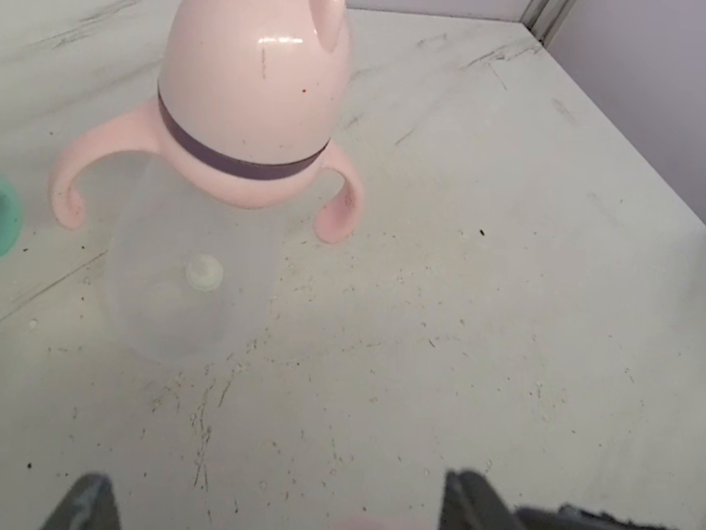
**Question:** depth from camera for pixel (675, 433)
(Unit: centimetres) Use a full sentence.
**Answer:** The z-distance from the camera to pixel (675, 433) is 41.3 centimetres.

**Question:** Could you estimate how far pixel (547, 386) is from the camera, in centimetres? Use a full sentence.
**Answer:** Pixel (547, 386) is at a depth of 39.8 centimetres.

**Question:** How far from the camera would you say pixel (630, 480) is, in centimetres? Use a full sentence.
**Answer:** Pixel (630, 480) is at a depth of 38.1 centimetres.

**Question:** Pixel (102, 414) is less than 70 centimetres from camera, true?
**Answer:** Yep

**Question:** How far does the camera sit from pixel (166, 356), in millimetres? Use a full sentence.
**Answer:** Pixel (166, 356) appears at a camera distance of 314 millimetres.

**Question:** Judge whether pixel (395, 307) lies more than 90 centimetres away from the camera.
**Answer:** Nope

